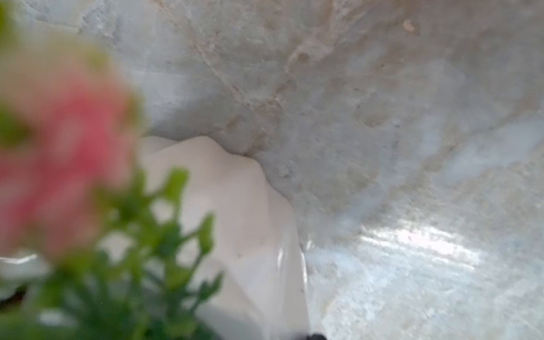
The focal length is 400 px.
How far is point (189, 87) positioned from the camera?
148 mm

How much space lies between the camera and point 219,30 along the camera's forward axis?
0.142m

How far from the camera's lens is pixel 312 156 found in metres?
0.147

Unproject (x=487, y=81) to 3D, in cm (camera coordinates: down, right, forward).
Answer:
(-2.8, 7.3, 13.2)

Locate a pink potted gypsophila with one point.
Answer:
(237,215)

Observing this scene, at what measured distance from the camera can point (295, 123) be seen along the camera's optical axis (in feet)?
0.477

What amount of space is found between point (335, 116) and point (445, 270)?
0.067 m

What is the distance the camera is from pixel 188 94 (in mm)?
149

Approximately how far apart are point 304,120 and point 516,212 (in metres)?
0.081

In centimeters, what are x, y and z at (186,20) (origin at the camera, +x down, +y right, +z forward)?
(-5.1, -3.1, 14.3)

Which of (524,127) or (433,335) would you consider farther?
(433,335)

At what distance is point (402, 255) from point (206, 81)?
9.4cm

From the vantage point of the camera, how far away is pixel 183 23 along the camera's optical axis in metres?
0.143

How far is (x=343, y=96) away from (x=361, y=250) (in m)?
0.054

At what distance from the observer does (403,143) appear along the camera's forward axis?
14.1 centimetres

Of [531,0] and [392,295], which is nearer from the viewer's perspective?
[531,0]

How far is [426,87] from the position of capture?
13.5 centimetres
